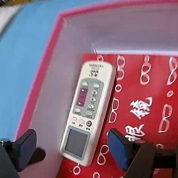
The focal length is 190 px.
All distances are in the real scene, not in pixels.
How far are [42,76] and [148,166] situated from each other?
0.202 meters

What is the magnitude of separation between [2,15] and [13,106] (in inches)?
14.48

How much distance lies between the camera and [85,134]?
25.9cm

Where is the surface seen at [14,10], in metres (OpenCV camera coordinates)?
(-0.232, -0.250, 0.556)

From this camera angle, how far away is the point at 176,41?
233 millimetres

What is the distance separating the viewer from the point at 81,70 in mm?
293

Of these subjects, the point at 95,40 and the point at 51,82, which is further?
the point at 95,40

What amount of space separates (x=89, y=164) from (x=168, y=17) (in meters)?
0.206

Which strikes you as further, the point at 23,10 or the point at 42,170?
the point at 23,10

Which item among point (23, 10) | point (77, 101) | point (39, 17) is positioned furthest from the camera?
point (23, 10)

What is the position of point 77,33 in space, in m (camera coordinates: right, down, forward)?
(-0.016, -0.084, 0.290)

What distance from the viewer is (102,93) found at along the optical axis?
26.5 centimetres

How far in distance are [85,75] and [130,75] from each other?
0.219 feet

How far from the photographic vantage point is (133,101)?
0.244 metres

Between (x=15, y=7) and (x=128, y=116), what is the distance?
0.527m

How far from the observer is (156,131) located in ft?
0.699

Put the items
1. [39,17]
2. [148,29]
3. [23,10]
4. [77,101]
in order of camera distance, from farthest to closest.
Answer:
[23,10] > [39,17] > [77,101] > [148,29]

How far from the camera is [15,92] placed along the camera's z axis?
40.9cm

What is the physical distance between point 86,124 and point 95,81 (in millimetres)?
61

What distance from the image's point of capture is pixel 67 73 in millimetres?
288

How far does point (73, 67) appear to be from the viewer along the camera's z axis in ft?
0.972

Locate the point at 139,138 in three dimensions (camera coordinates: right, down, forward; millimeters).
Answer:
(60, 57, 222)

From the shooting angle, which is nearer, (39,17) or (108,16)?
(108,16)
